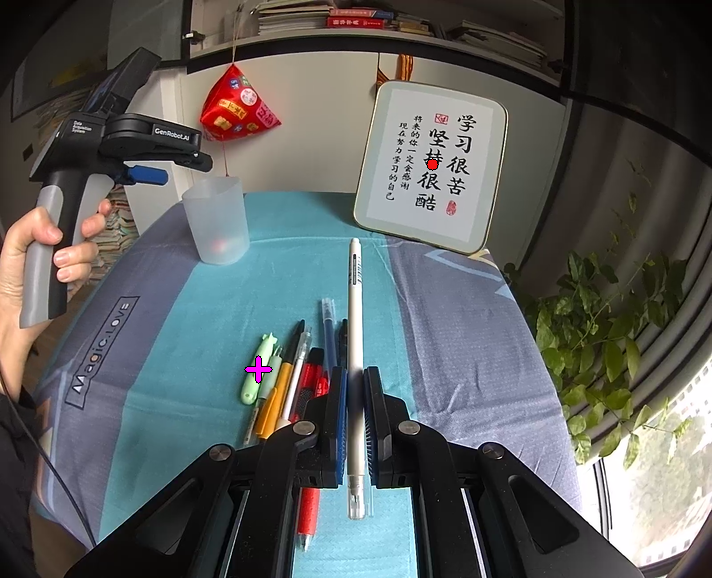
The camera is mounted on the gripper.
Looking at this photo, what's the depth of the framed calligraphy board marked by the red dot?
The depth is 13.1 inches.
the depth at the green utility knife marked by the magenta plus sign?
It's roughly 8.0 inches from the lens.
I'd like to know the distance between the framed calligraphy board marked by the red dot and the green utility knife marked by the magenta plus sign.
13.1 inches or so.
